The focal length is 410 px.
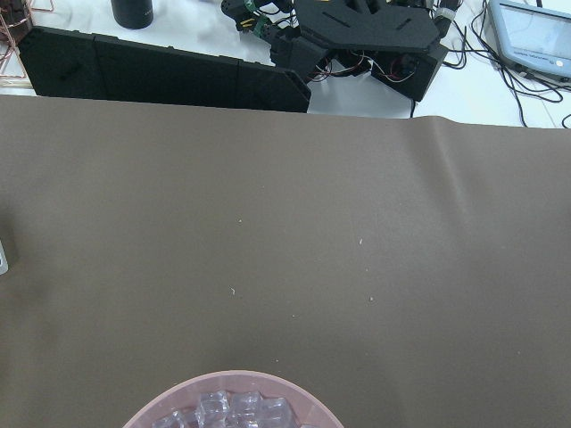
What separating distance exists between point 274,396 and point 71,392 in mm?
187

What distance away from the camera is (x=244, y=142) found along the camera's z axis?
544mm

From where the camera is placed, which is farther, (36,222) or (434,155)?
(434,155)

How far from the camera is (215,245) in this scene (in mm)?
465

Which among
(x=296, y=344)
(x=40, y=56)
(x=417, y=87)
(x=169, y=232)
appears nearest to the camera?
(x=296, y=344)

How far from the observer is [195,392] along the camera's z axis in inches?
12.53

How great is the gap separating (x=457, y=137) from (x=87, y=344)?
1.799ft

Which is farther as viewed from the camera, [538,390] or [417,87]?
[417,87]

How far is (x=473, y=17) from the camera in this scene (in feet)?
3.21

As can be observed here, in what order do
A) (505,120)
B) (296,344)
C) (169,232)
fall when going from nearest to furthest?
(296,344) → (169,232) → (505,120)

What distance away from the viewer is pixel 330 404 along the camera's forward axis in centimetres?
40.4

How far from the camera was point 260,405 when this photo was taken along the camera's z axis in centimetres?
33.8

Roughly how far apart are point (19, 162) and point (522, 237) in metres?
0.63

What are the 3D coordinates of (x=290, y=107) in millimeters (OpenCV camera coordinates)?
(6, -159, 603)

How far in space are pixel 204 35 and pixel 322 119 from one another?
0.35 metres

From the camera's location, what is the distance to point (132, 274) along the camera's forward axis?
0.43 m

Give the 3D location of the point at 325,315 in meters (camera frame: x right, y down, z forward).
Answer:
(0.042, 0.107, 0.447)

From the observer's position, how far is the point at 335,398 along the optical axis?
40.7 cm

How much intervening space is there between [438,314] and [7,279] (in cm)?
45.5

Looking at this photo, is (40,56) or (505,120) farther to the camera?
(505,120)

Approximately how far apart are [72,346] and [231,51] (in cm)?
58.8

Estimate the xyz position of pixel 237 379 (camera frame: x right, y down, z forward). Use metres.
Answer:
(-0.037, 0.127, 0.322)

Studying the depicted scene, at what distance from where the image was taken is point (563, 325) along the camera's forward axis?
1.609ft
